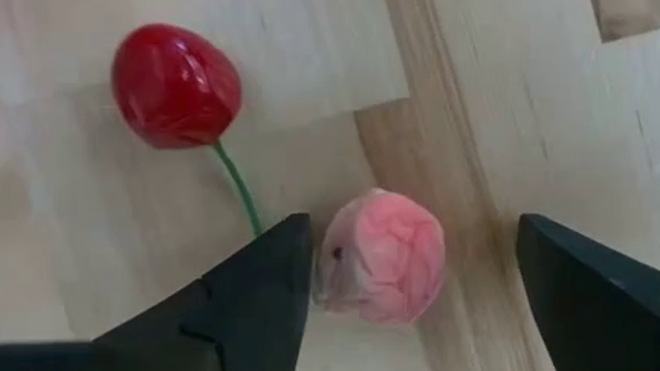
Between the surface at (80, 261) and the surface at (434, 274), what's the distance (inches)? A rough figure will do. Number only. 3
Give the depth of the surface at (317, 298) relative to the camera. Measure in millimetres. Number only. 111
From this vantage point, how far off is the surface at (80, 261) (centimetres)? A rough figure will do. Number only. 12
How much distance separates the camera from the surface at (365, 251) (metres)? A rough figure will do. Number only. 0.09
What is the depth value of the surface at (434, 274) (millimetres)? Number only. 96
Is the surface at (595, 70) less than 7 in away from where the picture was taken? Yes
